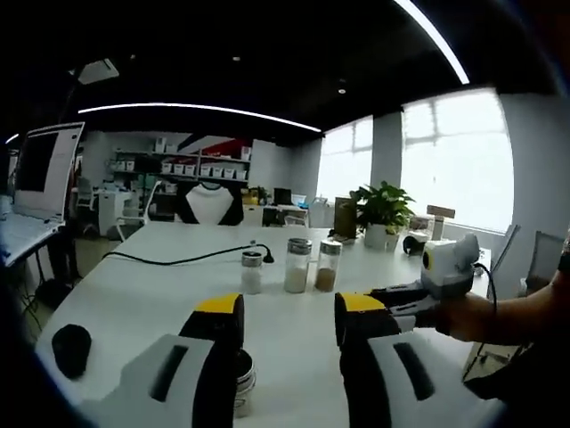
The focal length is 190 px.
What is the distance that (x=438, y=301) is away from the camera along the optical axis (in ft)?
0.48

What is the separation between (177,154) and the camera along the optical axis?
4274 millimetres

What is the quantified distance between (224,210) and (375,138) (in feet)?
9.24

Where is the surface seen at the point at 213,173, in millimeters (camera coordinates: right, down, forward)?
(-2084, -1049, 4662)

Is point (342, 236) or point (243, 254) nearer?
point (243, 254)

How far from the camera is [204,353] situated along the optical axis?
0.05 m

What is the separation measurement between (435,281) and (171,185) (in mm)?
5340

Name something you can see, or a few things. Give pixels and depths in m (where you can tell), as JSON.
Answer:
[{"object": "black cable", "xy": [178, 260]}, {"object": "black mouse", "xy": [71, 343]}, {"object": "potted plant", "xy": [382, 210], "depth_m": 0.901}, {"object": "shakers", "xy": [297, 266], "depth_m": 0.403}, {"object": "bottle", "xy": [242, 382]}]

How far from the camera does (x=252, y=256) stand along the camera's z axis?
14.99 inches

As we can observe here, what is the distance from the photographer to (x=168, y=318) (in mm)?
227

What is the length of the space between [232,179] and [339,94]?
344.5 centimetres

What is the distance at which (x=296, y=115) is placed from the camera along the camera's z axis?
12.783ft

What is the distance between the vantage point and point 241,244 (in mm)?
754

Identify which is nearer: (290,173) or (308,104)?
(308,104)

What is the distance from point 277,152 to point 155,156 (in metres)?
3.61

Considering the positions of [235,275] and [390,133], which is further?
[390,133]

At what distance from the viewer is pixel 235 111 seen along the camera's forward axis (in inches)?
128.20

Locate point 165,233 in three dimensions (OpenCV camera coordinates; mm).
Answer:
(-578, 95, 719)
